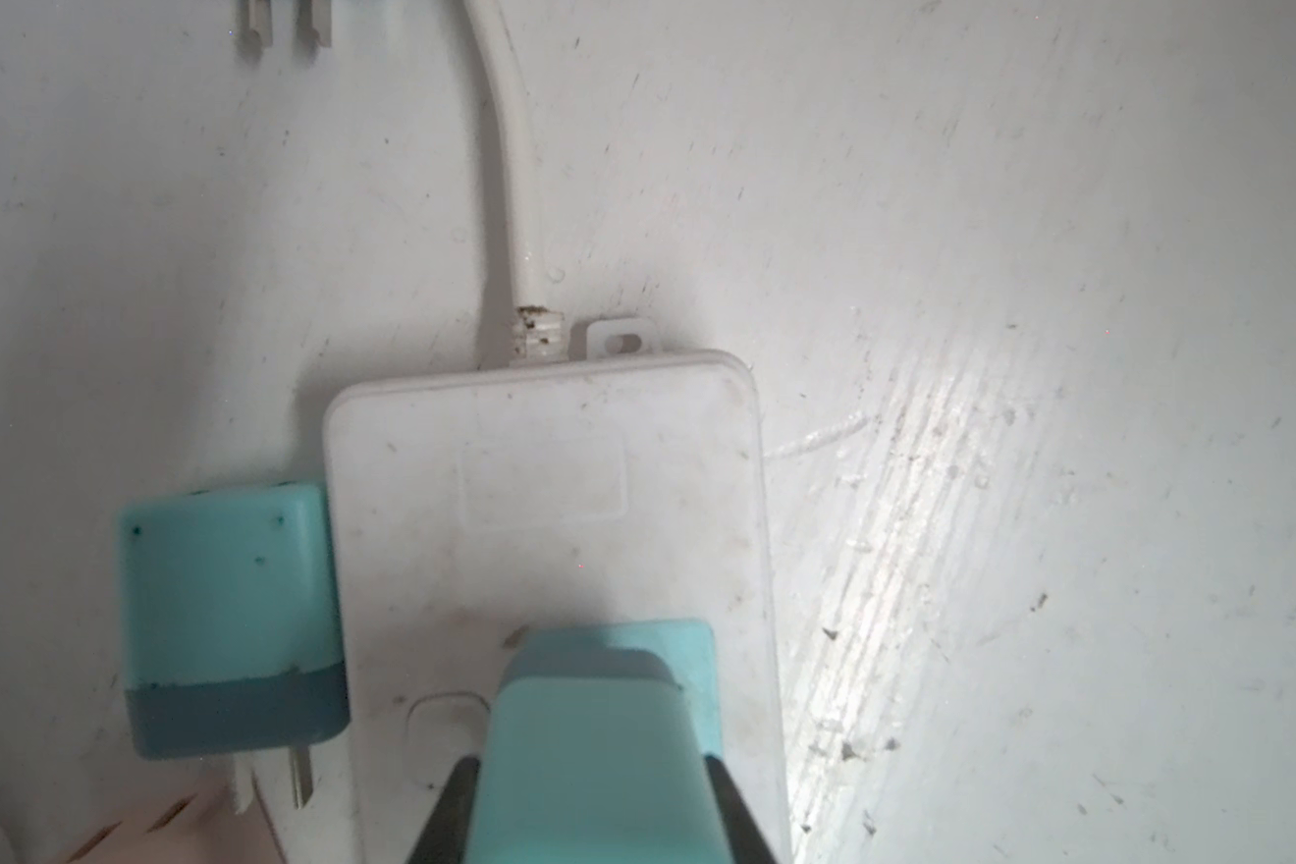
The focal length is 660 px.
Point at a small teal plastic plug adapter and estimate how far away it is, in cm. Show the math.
Pixel: (228, 573)
Endpoints: (216, 491), (242, 750)
Span in the image = sqrt((242 - 216)^2 + (750 - 491)^2) = 260 px
Real span: about 4.6 cm
Depth = focal length * real span / span in the image = 660 * 4.6 / 260 = 11.7 cm
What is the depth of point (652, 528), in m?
0.117
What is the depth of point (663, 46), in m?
0.142
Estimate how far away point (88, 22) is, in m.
0.143
